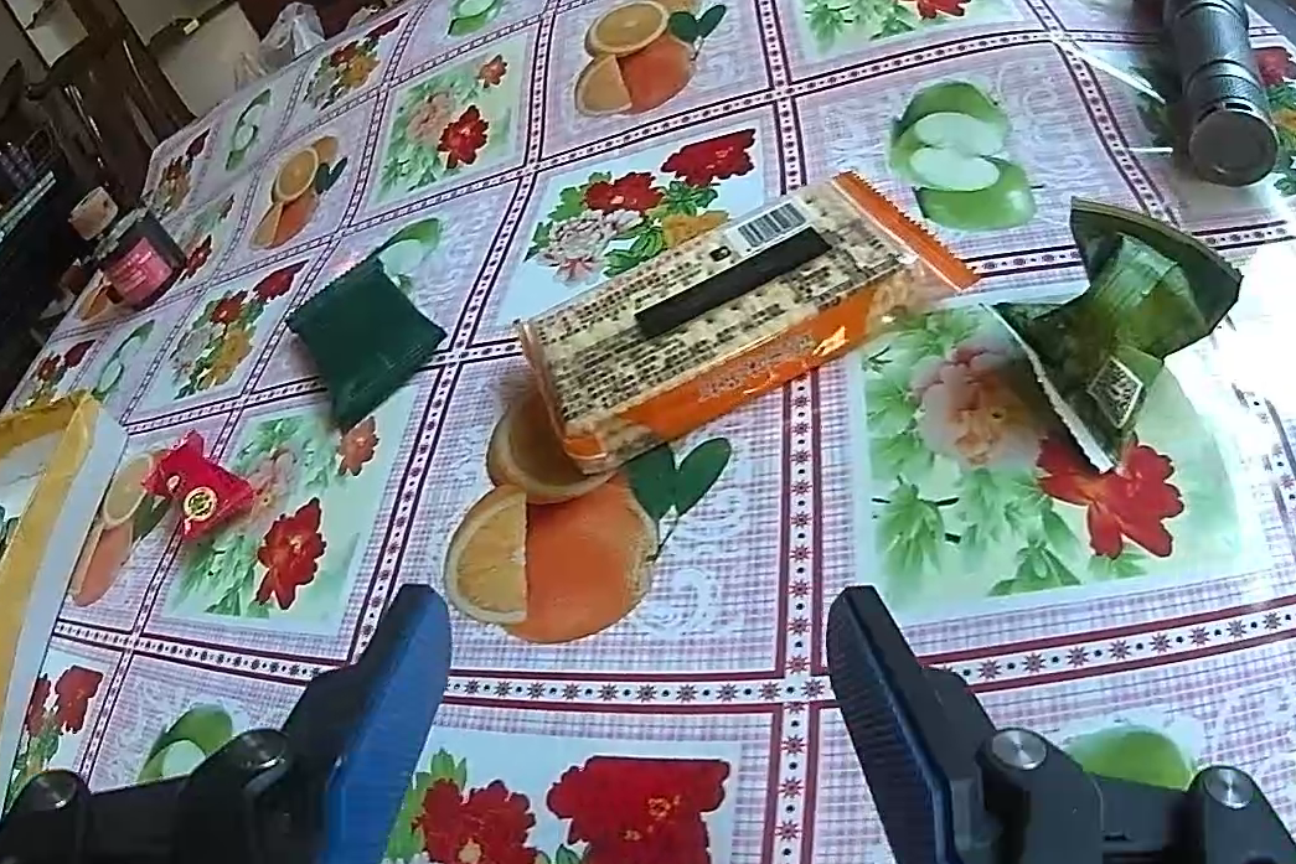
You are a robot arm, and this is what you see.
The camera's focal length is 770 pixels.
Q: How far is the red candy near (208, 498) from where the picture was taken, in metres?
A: ~0.251 m
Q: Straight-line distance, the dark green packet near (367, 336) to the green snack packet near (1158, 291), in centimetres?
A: ~26.2 cm
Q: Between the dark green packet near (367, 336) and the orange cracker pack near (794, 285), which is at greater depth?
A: the dark green packet
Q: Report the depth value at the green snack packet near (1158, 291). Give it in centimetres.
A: ~14.3 cm
